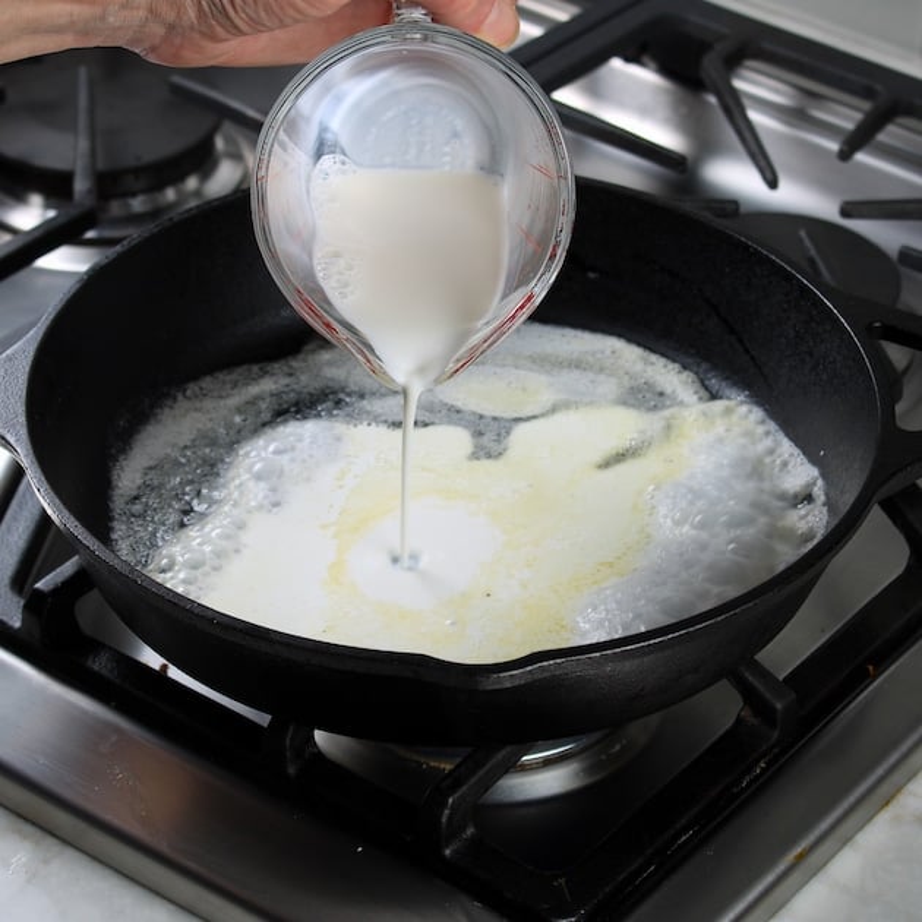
Of the gas burner seen at (515, 783) and the burner cap seen at (826, 253), the shallower in depth is the gas burner.
End to end, the gas burner seen at (515, 783) spans about 11.6 centimeters.
